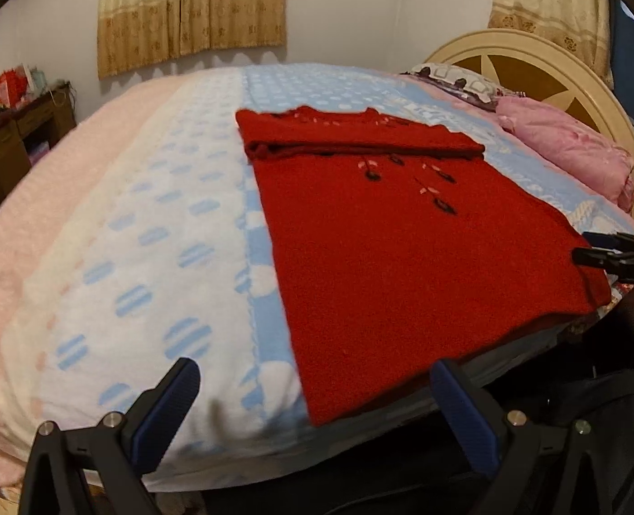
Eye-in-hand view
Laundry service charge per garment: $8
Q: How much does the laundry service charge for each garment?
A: $8
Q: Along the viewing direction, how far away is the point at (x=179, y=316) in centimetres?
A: 15.3 cm
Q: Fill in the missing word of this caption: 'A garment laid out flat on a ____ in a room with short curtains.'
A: Bed
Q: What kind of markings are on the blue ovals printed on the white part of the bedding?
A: White stripes
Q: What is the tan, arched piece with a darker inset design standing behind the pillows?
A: A headboard
